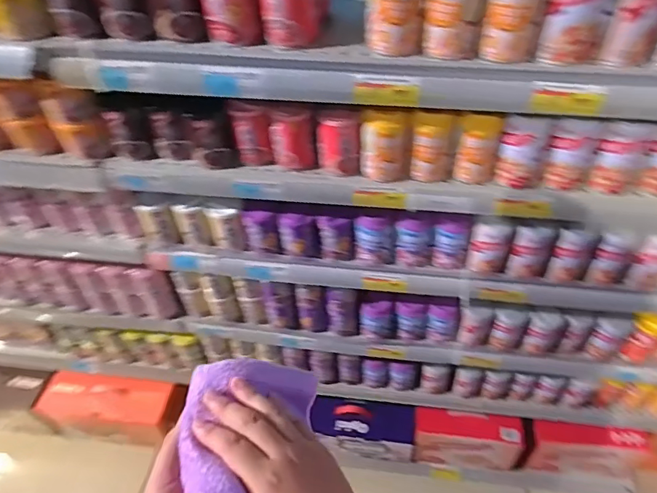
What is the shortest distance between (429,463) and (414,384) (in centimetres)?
29.4

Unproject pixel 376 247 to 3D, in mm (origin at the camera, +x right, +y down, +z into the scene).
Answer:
(83, 0, 797)

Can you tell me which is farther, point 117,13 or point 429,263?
point 429,263

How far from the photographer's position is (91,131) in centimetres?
73.7

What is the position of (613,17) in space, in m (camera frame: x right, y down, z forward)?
(0.313, -0.252, 0.473)

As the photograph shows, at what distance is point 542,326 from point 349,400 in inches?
22.27

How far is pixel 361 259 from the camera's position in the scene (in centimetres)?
82.8

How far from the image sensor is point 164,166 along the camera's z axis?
0.758 m

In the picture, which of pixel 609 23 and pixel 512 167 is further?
pixel 512 167

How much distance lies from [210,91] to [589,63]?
1.518ft

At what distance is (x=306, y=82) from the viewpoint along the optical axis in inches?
22.32

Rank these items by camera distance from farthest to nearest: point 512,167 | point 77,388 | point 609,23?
point 77,388 → point 512,167 → point 609,23

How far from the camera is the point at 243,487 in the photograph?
373mm

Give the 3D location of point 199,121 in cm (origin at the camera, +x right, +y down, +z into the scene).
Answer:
(-18.4, -18.1, 67.8)

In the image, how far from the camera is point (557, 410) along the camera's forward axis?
111.5cm

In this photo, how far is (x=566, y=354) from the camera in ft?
3.095

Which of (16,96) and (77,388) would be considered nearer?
(16,96)

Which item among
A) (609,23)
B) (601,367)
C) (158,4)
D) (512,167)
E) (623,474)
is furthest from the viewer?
(623,474)

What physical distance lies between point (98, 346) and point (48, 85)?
76.1 centimetres

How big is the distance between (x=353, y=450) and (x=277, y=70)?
1.063m

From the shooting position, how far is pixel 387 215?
2.488 feet

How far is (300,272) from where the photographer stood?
0.875 metres

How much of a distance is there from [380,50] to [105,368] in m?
1.124
